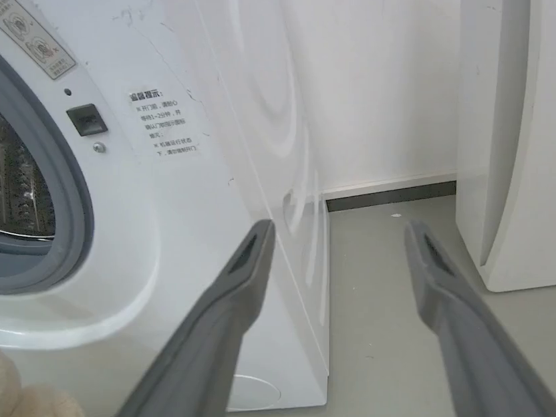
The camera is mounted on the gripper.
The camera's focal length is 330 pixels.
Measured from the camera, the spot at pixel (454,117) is 0.699m away.
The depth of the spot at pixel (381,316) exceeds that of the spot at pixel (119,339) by 0.182m.
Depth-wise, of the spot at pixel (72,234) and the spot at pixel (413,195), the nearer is the spot at pixel (72,234).
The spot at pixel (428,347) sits 0.516m from the camera.
